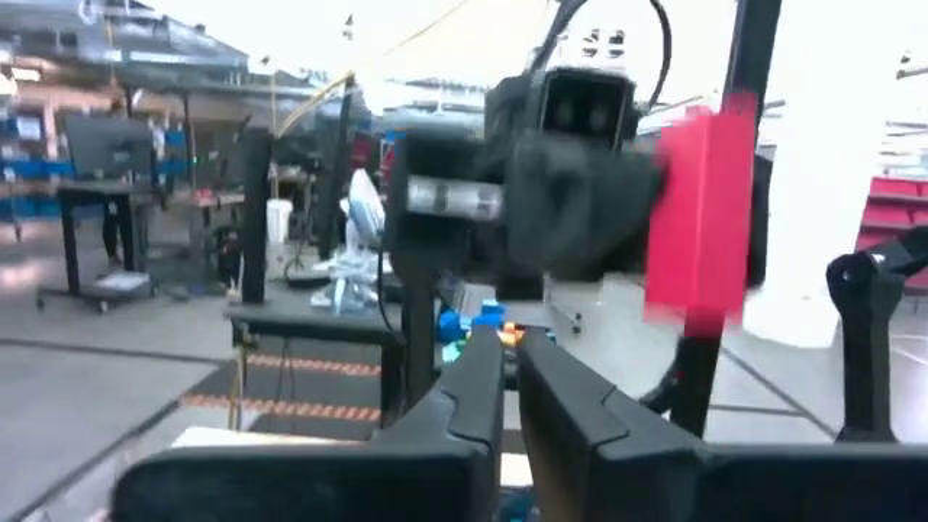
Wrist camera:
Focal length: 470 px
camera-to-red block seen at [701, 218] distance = 13 cm
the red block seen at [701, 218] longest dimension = 6 cm
